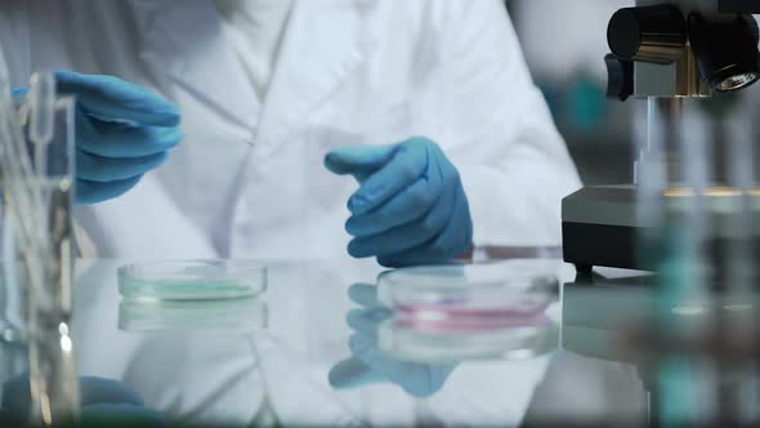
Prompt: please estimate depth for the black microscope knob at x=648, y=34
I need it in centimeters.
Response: Somewhere near 91.8 centimeters.

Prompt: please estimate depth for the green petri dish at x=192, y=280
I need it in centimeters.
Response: Somewhere near 90.2 centimeters.

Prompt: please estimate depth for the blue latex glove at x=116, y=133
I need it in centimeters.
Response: Somewhere near 107.8 centimeters.

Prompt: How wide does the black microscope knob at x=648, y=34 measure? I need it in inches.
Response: Probably around 1.4 inches.

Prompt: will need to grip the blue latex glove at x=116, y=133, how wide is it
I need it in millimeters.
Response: Roughly 87 millimeters.

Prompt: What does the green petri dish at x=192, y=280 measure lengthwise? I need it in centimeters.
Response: It comes to about 9.2 centimeters.

